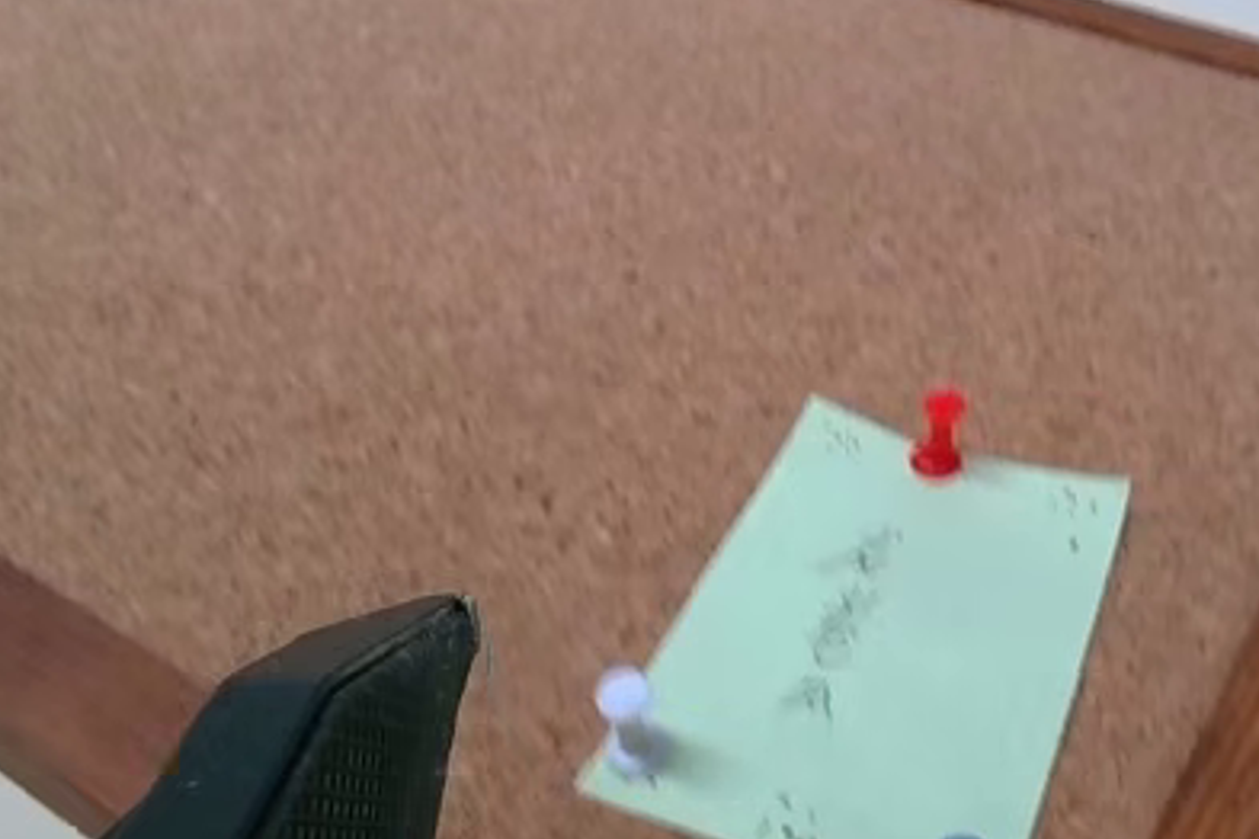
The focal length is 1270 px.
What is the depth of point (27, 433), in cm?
18.4
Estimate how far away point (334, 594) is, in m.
0.164
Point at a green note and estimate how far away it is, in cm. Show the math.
Location: (866, 638)
Edges: (687, 600), (1067, 716)
Size in pixels = √((1067 - 687)² + (716 - 600)²) = 397 px
True size ≈ 5.1 cm
Depth = focal length × true size / size in pixels = 1270 × 5.1 / 397 = 16.3 cm
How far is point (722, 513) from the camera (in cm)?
17.9
